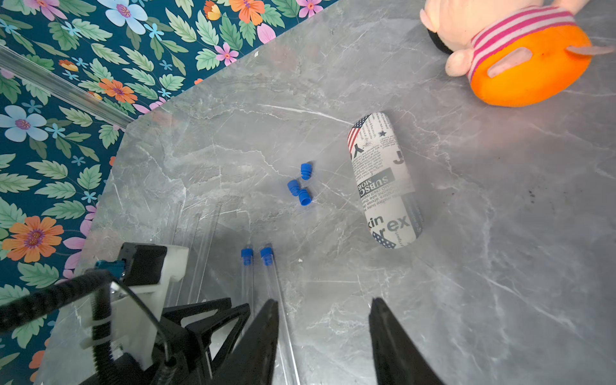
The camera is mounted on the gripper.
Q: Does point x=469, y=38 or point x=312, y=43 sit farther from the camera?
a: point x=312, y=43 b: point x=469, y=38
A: a
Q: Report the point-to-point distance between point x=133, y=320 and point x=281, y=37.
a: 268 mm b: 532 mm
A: b
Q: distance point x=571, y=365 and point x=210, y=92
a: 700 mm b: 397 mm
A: a
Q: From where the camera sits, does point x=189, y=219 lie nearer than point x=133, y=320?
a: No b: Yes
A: a
